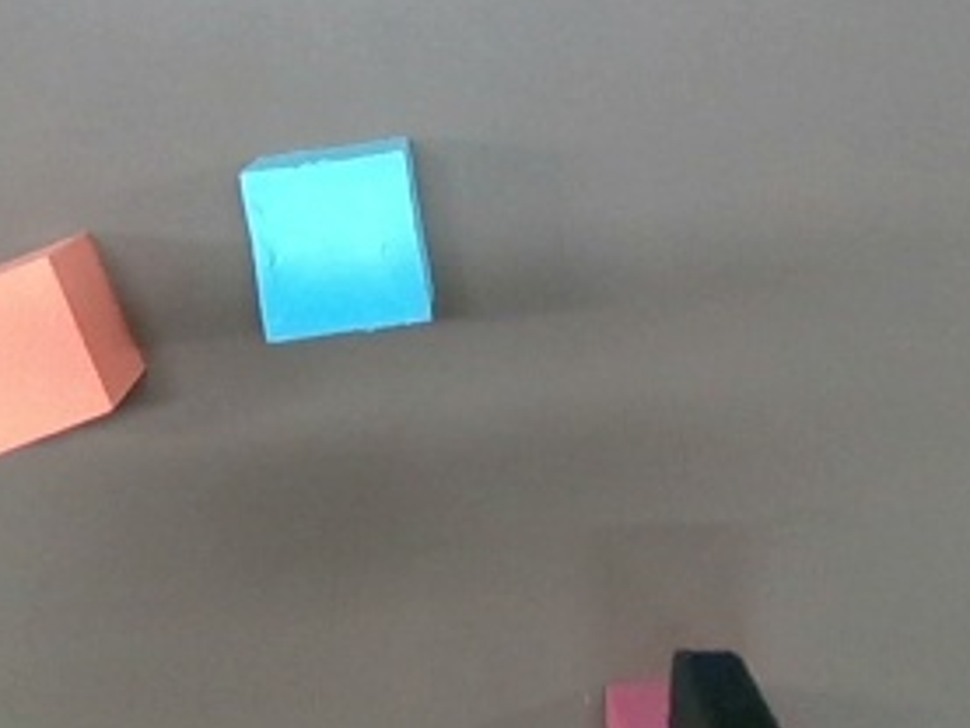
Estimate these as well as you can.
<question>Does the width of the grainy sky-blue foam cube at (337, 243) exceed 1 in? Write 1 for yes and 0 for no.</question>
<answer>1</answer>
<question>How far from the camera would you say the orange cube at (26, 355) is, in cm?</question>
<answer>About 47.5 cm.</answer>
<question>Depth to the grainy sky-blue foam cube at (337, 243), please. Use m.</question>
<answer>That's 0.469 m.</answer>
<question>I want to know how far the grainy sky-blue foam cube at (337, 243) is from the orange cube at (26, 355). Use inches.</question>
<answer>About 4.6 in.</answer>
